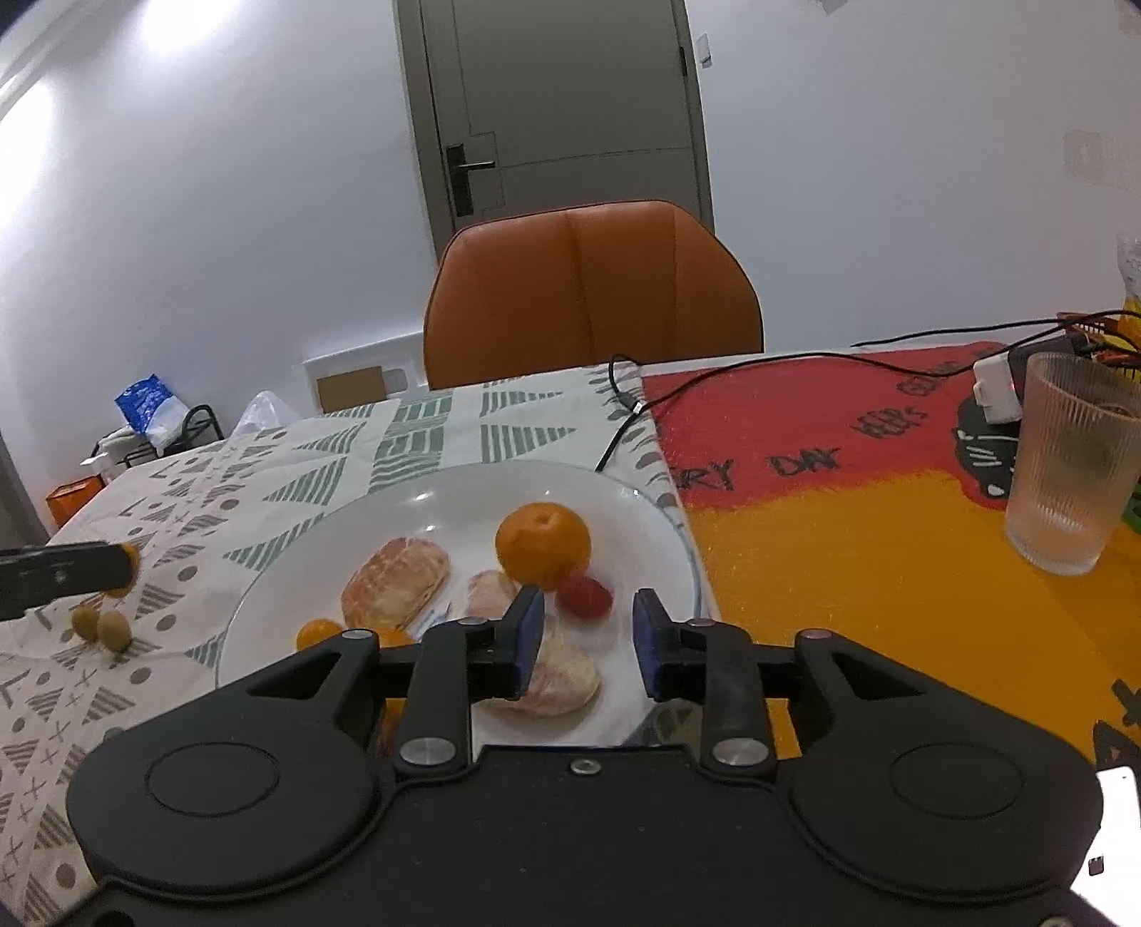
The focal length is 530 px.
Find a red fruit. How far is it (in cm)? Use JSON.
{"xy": [580, 597], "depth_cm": 21.8}
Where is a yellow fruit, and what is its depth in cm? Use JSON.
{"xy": [544, 539], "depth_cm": 23.1}
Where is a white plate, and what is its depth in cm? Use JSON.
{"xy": [457, 506], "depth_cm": 28.1}
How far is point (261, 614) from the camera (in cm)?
21.0
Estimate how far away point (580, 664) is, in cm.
19.3
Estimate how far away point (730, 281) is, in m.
0.705
